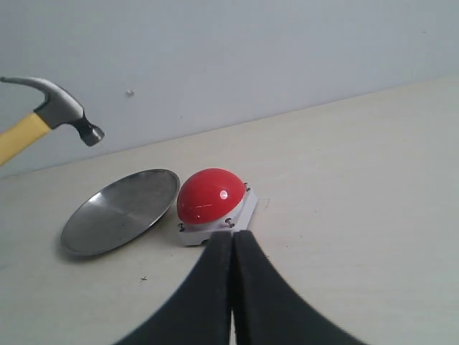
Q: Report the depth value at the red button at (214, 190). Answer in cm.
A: Approximately 42.7 cm.
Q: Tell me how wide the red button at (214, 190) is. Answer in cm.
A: Close to 8.8 cm.
